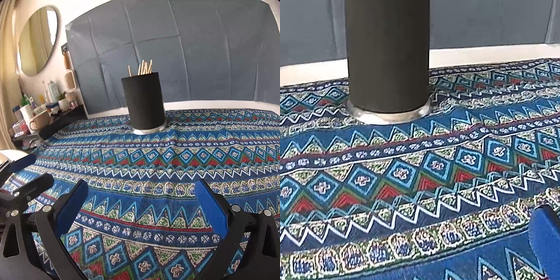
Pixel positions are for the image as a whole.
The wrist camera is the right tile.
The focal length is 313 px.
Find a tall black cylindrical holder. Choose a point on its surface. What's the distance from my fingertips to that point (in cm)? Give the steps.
Where the fingertips would meet: pixel (400, 202), depth ≈ 13.1 cm
Tall black cylindrical holder: pixel (387, 51), depth ≈ 35.5 cm
Forward = object depth - fingertip depth = 35.5 - 13.1 = 22.4 cm
Right of the fingertips ≈ -1.6 cm
Down from the fingertips ≈ -11.5 cm
Distance = √(forward² + right² + down²) = √(22.4² + (-1.6)² + (-11.5)²) = 25.2 cm
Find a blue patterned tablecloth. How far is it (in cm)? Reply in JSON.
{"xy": [402, 196], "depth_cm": 26.5}
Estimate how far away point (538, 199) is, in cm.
25.2
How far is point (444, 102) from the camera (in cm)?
43.5
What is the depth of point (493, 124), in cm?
38.4
